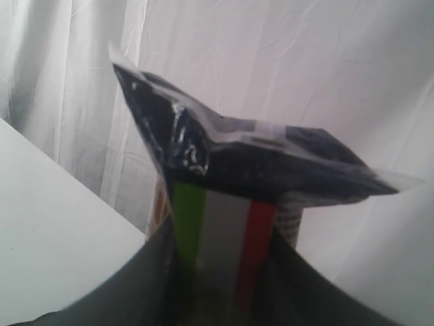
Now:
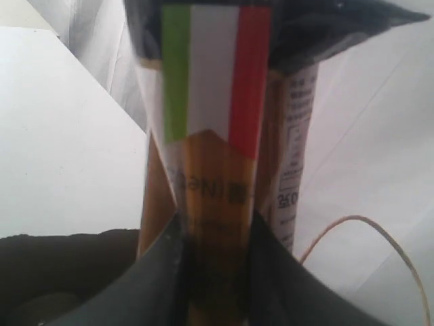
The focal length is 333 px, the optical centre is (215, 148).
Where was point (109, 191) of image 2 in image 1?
[64, 265]
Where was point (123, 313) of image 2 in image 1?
on the gripper
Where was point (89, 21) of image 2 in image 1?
[28, 94]
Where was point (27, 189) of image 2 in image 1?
out of view
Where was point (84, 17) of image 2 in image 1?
[23, 91]
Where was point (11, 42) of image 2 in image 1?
out of view
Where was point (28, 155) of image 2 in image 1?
out of view
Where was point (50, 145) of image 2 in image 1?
out of view
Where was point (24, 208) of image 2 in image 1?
out of view
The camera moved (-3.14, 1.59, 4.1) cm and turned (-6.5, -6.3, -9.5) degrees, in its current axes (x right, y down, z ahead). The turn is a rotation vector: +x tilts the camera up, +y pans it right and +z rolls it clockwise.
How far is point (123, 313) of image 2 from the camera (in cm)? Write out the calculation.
Match in image 1: it moves with the camera, so can't triangulate
Estimated depth ≈ 6.1 cm
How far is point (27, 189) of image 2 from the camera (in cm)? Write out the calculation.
Match in image 1: out of view, so can't triangulate
Estimated depth ≈ 46.3 cm
